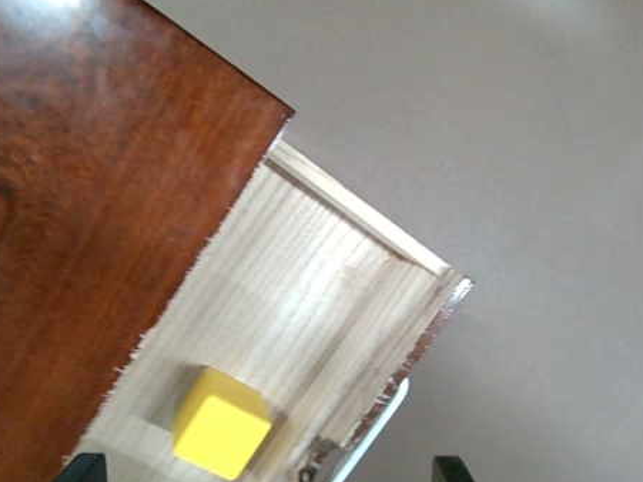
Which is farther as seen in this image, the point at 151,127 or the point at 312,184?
the point at 312,184

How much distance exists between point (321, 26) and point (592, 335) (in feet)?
1.410

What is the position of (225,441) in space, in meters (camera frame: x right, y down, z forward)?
(-0.064, 0.134, 0.359)

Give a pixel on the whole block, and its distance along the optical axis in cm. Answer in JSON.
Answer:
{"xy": [224, 424], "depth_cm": 35.6}

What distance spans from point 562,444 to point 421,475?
0.169 m

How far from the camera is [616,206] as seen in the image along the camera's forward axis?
58.8cm

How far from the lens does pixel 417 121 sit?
53.3cm

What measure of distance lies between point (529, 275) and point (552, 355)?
9.6cm

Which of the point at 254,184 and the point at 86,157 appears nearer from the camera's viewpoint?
the point at 86,157

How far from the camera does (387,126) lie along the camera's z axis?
52.8 cm

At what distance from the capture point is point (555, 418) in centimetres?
61.1

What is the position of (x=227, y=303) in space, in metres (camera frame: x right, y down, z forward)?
(-0.068, 0.045, 0.396)

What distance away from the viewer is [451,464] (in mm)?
140

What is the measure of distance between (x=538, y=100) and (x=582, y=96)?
0.157ft

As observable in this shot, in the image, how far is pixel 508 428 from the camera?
601mm

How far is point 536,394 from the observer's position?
602 mm

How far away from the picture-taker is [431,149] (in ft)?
1.771
